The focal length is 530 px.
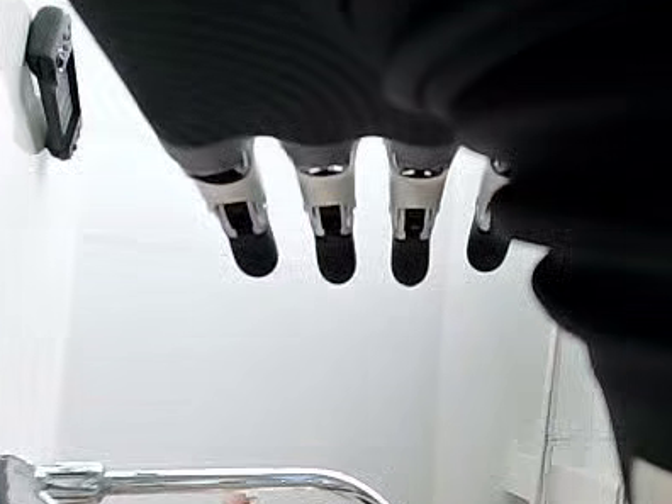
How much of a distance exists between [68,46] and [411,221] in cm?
64.1

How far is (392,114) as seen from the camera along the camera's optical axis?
3.32 inches

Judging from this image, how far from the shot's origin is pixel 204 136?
0.096 m

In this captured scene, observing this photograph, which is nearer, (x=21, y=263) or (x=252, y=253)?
(x=252, y=253)

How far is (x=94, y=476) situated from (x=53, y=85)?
0.443 m

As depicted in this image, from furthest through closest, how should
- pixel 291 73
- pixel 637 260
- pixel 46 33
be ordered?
1. pixel 46 33
2. pixel 291 73
3. pixel 637 260

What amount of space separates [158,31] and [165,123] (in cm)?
2.1

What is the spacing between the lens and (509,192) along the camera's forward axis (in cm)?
6.9

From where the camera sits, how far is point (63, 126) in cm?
72.4

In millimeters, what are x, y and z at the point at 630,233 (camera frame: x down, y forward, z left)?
(-2, 55, -32)

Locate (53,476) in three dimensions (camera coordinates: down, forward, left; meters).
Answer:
(0.165, 0.403, 0.204)

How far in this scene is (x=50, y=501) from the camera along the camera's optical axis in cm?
36.2

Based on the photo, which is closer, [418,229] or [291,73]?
[291,73]

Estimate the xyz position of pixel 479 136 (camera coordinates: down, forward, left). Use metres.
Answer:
(-0.014, 0.067, -0.018)

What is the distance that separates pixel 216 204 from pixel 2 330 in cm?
64.7

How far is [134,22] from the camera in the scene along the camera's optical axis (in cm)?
7.7

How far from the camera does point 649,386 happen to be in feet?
0.189

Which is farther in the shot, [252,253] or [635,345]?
[252,253]

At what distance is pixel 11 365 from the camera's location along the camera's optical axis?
2.565 ft

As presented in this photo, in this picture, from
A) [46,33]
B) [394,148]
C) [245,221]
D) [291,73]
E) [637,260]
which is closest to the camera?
[637,260]

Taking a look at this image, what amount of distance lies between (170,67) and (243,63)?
1.1cm

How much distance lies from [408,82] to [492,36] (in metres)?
0.012

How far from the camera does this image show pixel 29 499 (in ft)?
1.149
